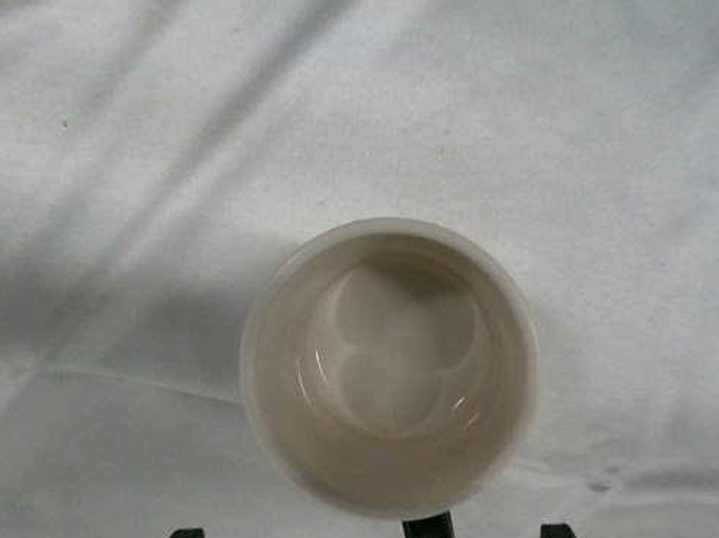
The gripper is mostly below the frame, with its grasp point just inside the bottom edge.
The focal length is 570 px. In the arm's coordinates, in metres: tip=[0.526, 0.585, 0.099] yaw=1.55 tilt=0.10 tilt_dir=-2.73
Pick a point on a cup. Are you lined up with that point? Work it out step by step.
Cup: at (388, 350)
Going straight down, the gripper lands at: (395, 459)
Error right in the picture ≈ -0.002 m
Error up in the picture ≈ 0.047 m
Picture right, in the arm's axes = (cos(yaw), sin(yaw)) = (cos(1.55), sin(1.55)) = (0.021, 1.000)
Picture up, in the arm's axes = (-sin(yaw), cos(yaw)) = (-1.000, 0.021)
Move = error right * picture right + error up * picture up = -0.002 * (0.021, 1.000) + 0.047 * (-1.000, 0.021) = (-0.047, -0.001) m
New position = tip + move = (0.526, 0.585) + (-0.047, -0.001) = (0.479, 0.584) m
Distance to move = sqrt((-0.047)^2 + (-0.001)^2) = 0.047 m
Lined up (within 0.02 m)? 0.047 >= 0.02, so no
